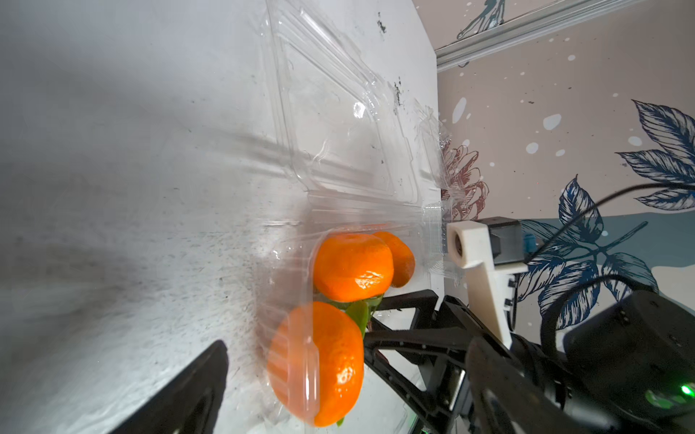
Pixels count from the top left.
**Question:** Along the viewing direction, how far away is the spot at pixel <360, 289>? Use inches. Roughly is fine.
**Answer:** The distance from the camera to the spot at pixel <360, 289> is 7 inches.

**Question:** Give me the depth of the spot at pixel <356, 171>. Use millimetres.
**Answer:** From where the picture was taken, the spot at pixel <356, 171> is about 274 millimetres away.

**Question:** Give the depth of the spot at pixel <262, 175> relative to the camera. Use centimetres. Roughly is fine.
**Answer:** The distance between the lens and the spot at pixel <262, 175> is 17 centimetres.

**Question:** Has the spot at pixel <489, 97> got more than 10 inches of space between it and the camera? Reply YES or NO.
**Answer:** YES

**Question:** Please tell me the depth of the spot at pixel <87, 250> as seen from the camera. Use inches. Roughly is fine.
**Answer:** The spot at pixel <87, 250> sits 4 inches from the camera.

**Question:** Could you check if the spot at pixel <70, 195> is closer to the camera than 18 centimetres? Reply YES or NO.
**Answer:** YES

